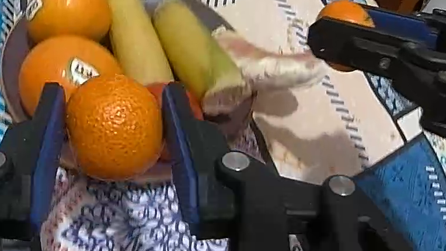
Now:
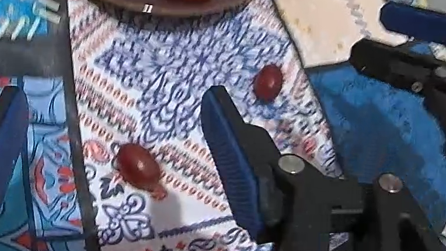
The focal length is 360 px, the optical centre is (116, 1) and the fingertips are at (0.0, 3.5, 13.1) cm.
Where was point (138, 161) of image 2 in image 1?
out of view
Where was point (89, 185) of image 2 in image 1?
out of view
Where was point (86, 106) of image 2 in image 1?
out of view
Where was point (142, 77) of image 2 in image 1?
[113, 245]
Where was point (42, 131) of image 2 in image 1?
out of view
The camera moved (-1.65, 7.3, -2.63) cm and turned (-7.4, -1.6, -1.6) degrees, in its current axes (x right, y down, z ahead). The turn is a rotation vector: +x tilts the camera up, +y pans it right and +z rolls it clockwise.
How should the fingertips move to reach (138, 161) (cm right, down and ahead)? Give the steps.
In image 1: out of view, so can't triangulate
Estimated depth ≈ 17.6 cm
Right of the camera ≈ 1.1 cm
Down from the camera ≈ 8.4 cm
Offset = (right, down, depth) - fingertips = (1.1, 8.4, 17.6) - (0.0, 3.5, 13.1) = (1.1, 4.9, 4.5) cm
Would the fingertips close on that exact spot? no
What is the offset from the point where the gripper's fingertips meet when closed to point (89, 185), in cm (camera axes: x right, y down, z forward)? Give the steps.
In image 1: out of view, so can't triangulate
Estimated depth ≈ 17.6 cm
Right of the camera ≈ -1.5 cm
Down from the camera ≈ 9.9 cm
Offset = (right, down, depth) - fingertips = (-1.5, 9.9, 17.6) - (0.0, 3.5, 13.1) = (-1.5, 6.4, 4.5) cm
Would the fingertips close on that exact spot? no
